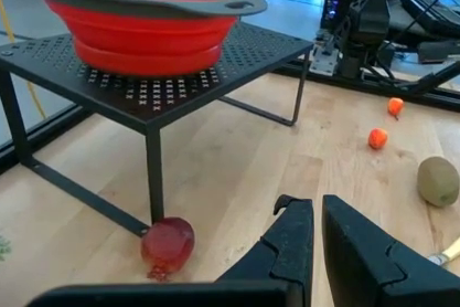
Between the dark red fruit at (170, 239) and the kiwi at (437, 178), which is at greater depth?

The kiwi

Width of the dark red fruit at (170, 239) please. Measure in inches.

About 1.6 inches

